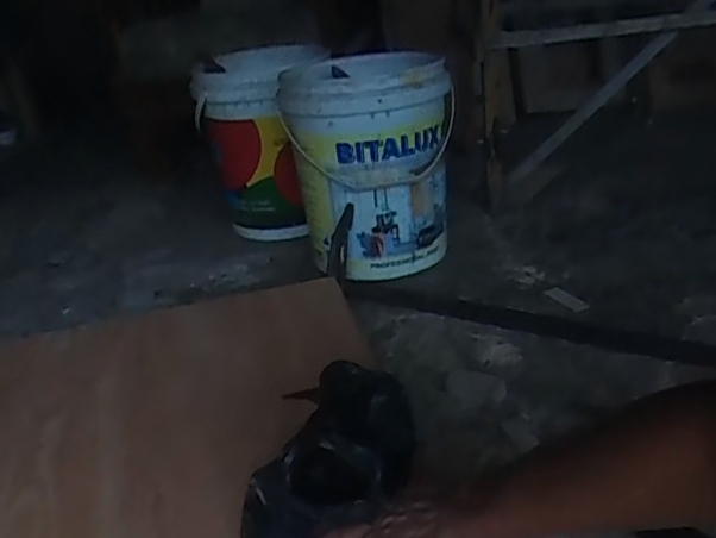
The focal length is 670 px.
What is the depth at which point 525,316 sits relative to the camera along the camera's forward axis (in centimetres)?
101.8

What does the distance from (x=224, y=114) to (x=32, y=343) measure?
22.39 inches

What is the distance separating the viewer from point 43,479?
0.73m

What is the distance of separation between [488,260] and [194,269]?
59.3 cm

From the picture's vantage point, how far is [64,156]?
80.79 inches

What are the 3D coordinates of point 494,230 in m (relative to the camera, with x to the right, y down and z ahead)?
(0.266, -0.076, 1.304)

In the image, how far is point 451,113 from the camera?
119.4 centimetres

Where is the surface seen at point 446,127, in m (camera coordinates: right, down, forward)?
(0.156, -0.248, 1.171)

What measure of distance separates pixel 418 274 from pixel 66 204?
1.12 m

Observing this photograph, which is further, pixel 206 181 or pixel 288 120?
pixel 206 181

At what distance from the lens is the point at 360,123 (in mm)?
1065

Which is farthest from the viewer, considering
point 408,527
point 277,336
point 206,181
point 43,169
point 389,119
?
point 43,169

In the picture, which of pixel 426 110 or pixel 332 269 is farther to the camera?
pixel 332 269

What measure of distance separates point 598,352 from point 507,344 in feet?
0.42

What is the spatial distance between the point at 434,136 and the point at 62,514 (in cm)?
78.6

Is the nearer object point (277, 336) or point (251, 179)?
point (277, 336)

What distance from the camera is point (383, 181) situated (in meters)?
1.11

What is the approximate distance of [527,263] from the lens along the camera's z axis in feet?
3.89

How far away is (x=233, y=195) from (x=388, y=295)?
500 millimetres

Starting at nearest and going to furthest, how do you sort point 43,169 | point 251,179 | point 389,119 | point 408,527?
point 408,527 → point 389,119 → point 251,179 → point 43,169

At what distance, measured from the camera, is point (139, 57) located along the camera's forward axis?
1.69m

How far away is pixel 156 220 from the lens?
1562mm

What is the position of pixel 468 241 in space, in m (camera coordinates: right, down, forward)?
(0.202, -0.051, 1.227)
